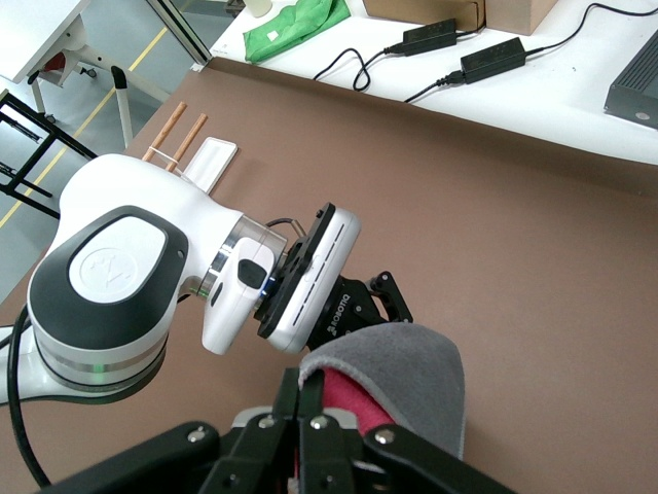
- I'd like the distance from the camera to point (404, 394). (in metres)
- 0.163 metres
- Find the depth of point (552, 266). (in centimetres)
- 57.0 centimetres
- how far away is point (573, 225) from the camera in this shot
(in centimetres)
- 58.4 centimetres
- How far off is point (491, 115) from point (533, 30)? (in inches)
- 8.4 inches
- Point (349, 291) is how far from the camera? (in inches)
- 14.2 inches
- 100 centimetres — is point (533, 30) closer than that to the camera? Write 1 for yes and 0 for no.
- 1
